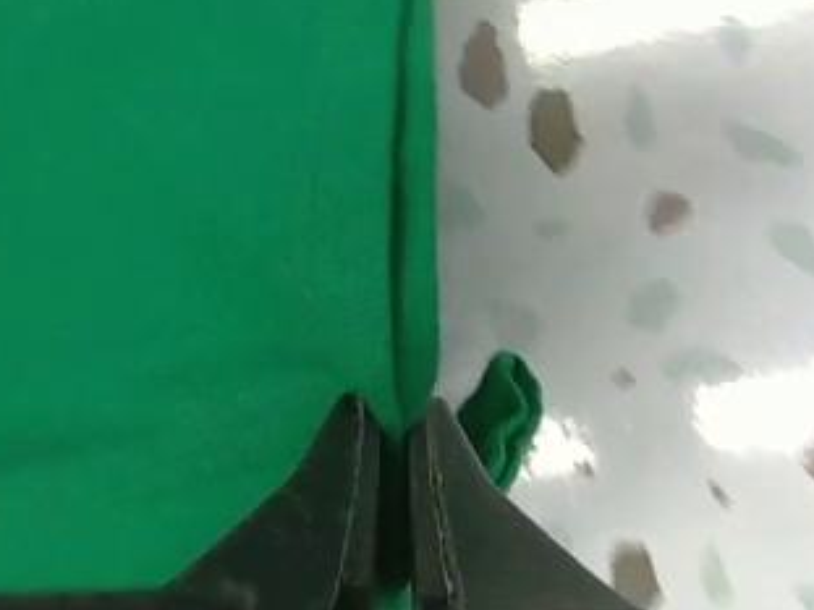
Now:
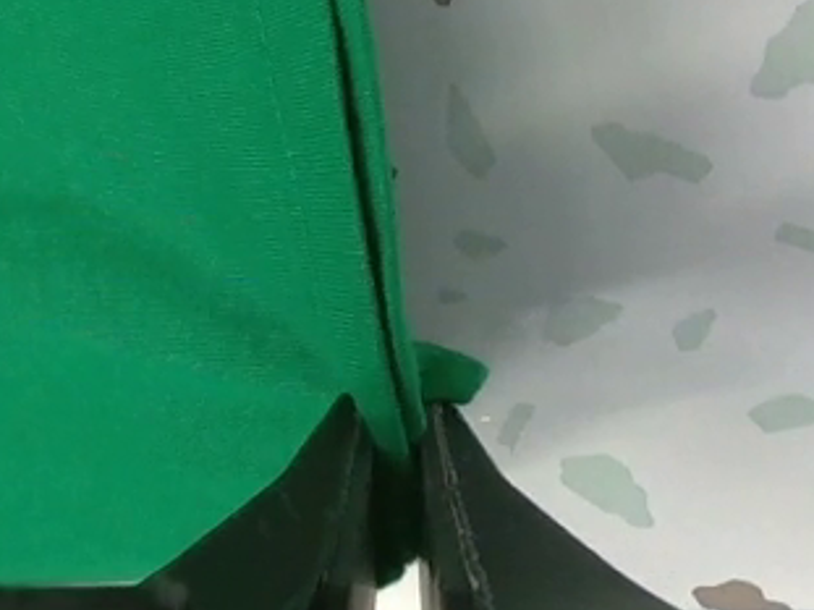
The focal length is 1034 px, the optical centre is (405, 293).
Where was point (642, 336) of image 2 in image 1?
out of view
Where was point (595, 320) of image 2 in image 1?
out of view
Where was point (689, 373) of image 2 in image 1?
out of view
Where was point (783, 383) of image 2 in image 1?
out of view
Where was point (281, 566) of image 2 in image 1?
on the gripper
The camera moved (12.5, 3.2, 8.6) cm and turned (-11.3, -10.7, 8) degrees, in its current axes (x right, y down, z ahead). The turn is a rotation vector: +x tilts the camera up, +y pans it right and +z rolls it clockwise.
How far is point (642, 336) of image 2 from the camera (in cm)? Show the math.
Same point in image 1: out of view, so can't triangulate
Depth by eye ≈ 17.2 cm
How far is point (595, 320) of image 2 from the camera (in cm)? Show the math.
Same point in image 1: out of view, so can't triangulate
Depth by eye ≈ 17.4 cm
